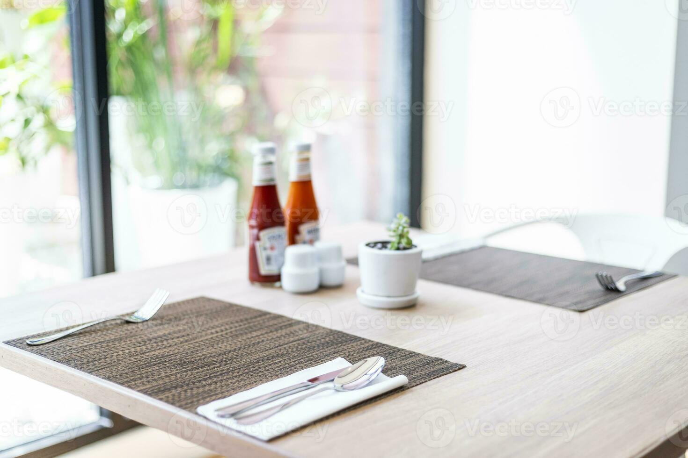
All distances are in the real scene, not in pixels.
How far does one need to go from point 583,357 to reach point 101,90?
4.39 feet

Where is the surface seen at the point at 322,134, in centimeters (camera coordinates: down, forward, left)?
(-33, 262, 8)

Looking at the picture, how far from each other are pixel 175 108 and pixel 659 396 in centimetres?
170

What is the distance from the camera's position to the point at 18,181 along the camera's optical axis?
176cm

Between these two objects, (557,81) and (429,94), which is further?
(429,94)

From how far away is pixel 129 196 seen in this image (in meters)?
2.03

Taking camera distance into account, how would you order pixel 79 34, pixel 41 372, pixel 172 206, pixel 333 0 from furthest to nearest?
pixel 333 0, pixel 172 206, pixel 79 34, pixel 41 372

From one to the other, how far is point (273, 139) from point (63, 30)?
2.87 ft

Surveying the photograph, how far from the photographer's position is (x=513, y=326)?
104 centimetres

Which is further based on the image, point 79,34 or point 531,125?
point 531,125

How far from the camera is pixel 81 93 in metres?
1.79

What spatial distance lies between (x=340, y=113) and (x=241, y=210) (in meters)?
0.56

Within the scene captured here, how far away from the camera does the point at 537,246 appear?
247 cm

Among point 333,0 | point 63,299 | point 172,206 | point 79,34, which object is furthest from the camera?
point 333,0

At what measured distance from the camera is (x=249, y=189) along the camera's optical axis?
240 cm

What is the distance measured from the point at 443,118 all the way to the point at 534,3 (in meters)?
0.53

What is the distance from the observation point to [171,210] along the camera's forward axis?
2.17 meters

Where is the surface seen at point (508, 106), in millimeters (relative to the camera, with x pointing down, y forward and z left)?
(-415, 2514, -557)

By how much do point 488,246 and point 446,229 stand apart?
4.10ft

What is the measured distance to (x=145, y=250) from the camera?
6.82 feet

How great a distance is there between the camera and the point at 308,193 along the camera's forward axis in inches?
49.8

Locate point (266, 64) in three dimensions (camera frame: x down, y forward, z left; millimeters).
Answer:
(-542, 2449, 255)

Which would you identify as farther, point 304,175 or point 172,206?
point 172,206
